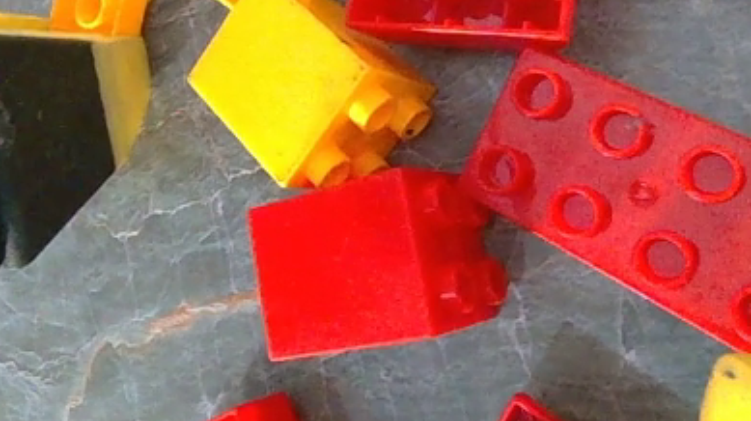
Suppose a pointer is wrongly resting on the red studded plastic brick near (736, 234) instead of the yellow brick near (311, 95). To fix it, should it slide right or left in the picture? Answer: Left
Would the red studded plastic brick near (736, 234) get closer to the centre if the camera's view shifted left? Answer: No
